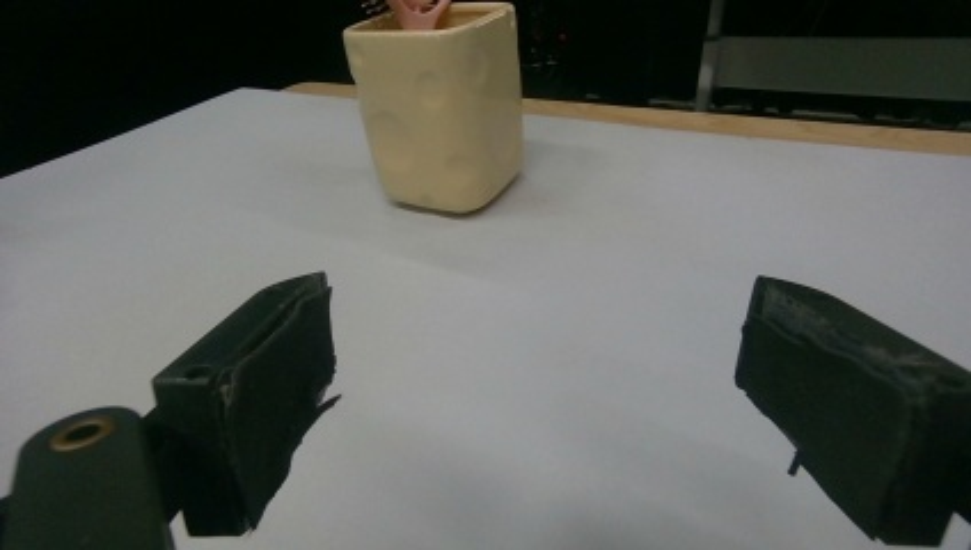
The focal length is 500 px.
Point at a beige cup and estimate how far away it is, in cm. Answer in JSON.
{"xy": [436, 76], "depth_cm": 26.1}
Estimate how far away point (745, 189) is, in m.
0.310
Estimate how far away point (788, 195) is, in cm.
29.8
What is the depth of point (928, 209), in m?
0.271
